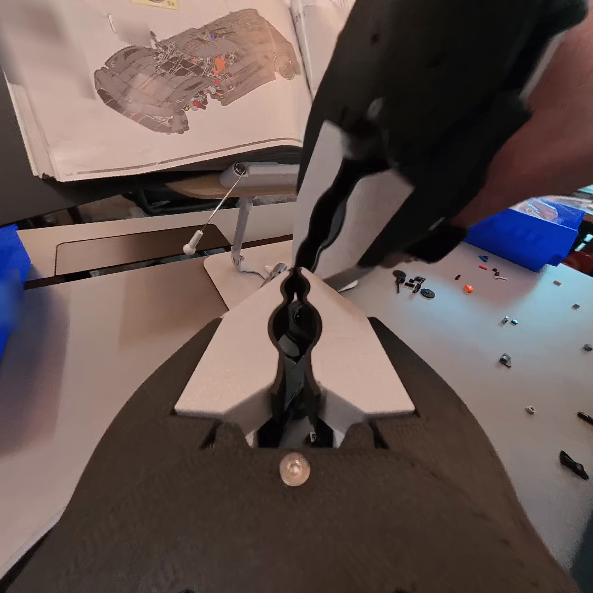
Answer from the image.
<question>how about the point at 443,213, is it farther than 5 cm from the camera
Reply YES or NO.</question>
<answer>YES</answer>
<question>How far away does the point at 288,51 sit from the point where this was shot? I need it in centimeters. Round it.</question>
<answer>26 cm</answer>
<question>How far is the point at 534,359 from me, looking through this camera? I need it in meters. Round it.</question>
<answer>0.34 m</answer>
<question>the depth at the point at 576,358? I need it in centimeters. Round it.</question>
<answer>36 cm</answer>
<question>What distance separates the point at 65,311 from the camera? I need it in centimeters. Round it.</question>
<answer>30 cm</answer>
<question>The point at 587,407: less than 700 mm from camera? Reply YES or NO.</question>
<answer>YES</answer>
